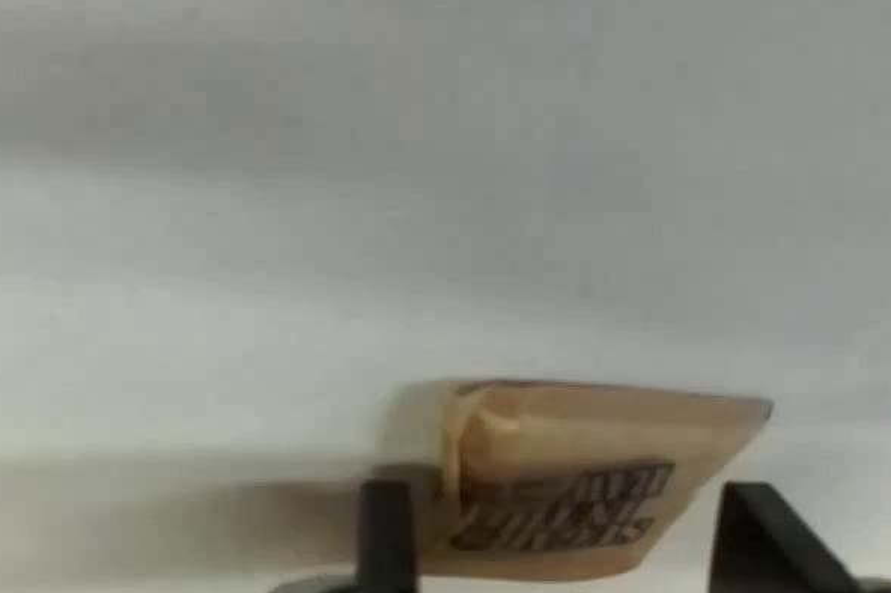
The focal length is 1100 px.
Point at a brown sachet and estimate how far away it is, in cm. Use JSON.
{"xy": [592, 443], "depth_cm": 16.4}
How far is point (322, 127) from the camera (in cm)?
12.0
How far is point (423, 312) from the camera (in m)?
0.146
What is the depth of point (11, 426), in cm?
14.9
